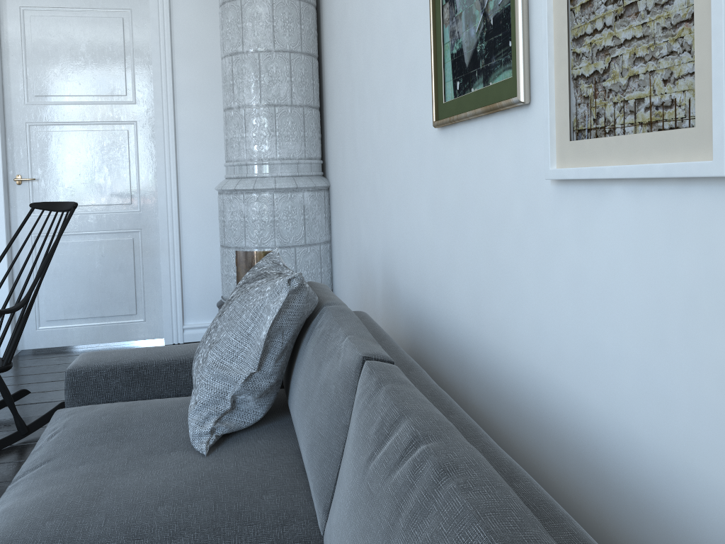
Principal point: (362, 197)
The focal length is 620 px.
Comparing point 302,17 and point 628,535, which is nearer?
point 628,535

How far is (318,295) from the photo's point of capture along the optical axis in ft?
6.37

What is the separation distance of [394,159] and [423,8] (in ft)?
1.97

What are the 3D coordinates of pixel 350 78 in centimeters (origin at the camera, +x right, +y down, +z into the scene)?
(-6, -59, 309)

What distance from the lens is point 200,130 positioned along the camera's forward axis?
4.17m

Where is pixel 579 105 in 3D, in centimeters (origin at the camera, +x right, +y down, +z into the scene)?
(37, -16, 107)

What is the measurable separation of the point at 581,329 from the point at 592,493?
281 millimetres

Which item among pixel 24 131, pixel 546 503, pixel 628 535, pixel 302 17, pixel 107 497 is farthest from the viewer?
pixel 24 131

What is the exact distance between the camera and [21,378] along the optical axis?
352 centimetres

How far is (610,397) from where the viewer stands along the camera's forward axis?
1.02 m

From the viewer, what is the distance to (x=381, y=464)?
0.93 metres

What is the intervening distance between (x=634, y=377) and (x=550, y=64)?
0.55 meters

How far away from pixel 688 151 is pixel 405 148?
1.38 meters

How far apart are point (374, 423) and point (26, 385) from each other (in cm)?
306

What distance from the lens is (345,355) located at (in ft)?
4.46

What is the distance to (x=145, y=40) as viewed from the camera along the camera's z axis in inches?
163

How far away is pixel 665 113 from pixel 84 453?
1.60 meters

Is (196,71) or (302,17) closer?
(302,17)

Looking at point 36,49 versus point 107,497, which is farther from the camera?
point 36,49

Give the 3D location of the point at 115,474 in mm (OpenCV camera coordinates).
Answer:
(-599, 671, 1513)

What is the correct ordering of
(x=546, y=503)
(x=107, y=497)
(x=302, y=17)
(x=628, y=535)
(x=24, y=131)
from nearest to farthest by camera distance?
(x=546, y=503), (x=628, y=535), (x=107, y=497), (x=302, y=17), (x=24, y=131)

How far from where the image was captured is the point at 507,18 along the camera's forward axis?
4.36 feet

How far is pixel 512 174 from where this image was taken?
1.34m
